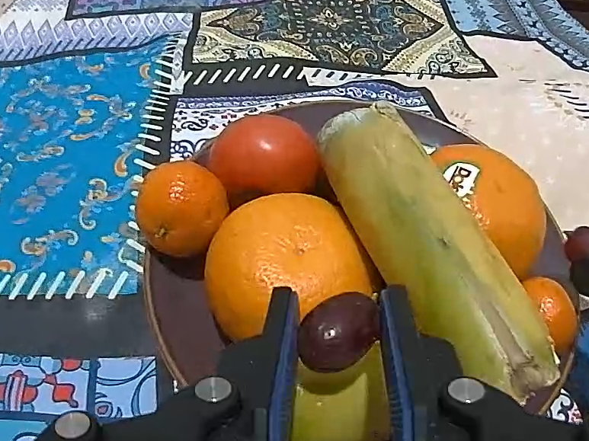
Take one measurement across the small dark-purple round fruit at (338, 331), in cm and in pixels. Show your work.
Actual size ≈ 1.8 cm
Edges: (318, 304), (359, 359)
Size in pixels = √((359 − 318)² + (359 − 304)²) = 69 px
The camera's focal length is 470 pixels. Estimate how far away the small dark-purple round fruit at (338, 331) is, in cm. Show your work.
Depth = focal length × actual size / size in pixels = 470 × 1.8 / 69 = 12.3 cm
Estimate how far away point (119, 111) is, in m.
0.265
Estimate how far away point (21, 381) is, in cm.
14.3
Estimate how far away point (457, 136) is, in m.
0.259
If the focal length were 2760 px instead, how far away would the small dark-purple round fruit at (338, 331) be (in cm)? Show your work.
Depth = focal length × actual size / size in pixels = 2760 × 1.8 / 69 = 72.0 cm
